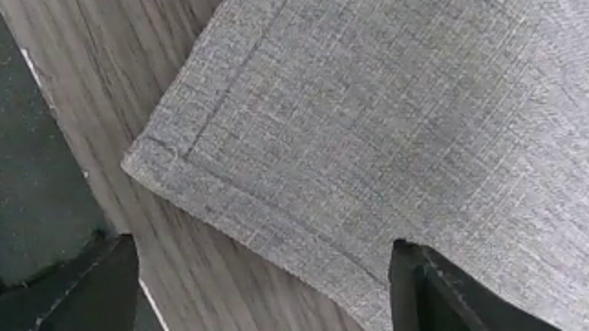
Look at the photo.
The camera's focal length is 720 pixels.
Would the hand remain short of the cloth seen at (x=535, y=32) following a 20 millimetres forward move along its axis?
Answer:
yep
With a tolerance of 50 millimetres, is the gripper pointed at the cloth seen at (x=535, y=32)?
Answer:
nope
